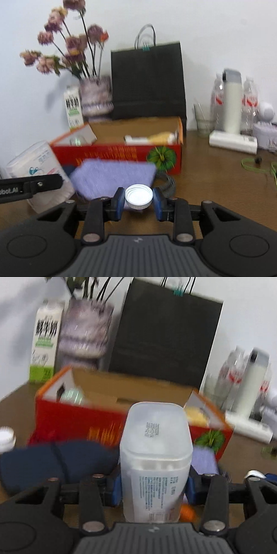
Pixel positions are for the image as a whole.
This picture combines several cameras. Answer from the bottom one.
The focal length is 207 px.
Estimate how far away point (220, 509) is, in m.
0.070
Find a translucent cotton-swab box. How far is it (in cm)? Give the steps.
Pixel: (155, 463)
Edge pixels: (119, 461), (190, 463)
Span in the image = √((190 - 119)² + (463 - 461)²) = 71 px
Actual span ≈ 3.9 cm
Distance = focal length · actual span / span in the image = 207 · 3.9 / 71 = 11.4 cm
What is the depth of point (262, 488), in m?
0.088
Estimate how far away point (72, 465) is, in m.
0.206
